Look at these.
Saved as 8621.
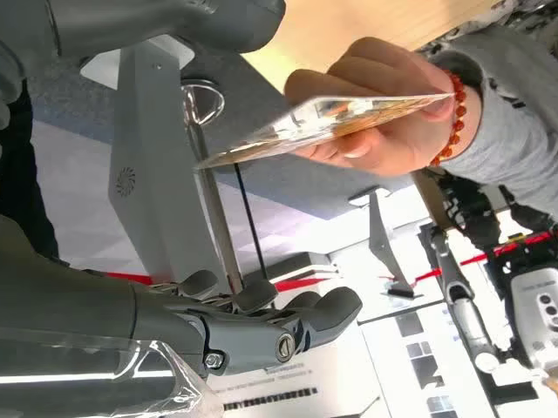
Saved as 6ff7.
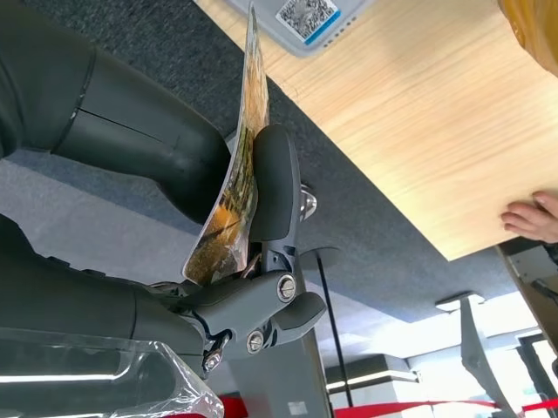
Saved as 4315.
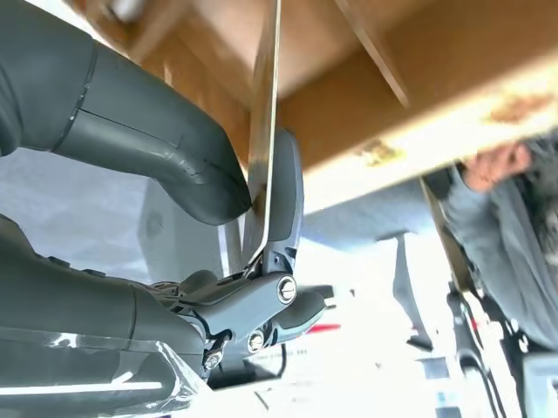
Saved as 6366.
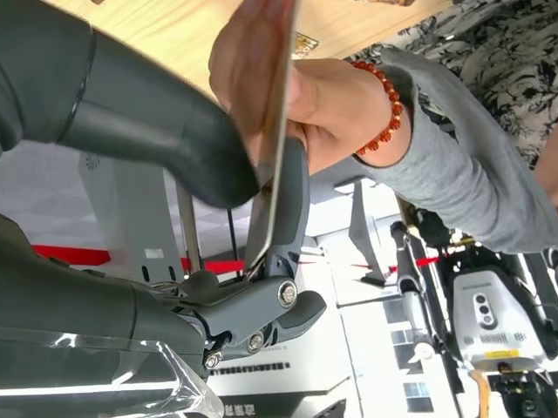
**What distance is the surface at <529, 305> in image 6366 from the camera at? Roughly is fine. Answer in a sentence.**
The depth is 1.6 m.

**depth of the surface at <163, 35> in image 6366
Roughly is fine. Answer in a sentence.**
I'd estimate 0.5 m.

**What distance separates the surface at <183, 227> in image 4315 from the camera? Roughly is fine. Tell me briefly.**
1.2 m or so.

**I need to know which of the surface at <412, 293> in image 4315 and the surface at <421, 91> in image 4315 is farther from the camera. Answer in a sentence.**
The surface at <412, 293> in image 4315 is farther.

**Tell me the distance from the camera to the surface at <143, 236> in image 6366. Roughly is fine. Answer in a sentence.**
The camera is 1.1 m from the surface at <143, 236> in image 6366.

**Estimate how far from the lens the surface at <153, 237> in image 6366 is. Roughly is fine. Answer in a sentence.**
I'd say 1.1 m.

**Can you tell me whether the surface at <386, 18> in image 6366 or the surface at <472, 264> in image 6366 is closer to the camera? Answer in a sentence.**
The surface at <386, 18> in image 6366 is closer.

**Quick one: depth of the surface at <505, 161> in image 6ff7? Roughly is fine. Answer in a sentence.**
Its depth is about 0.4 m.

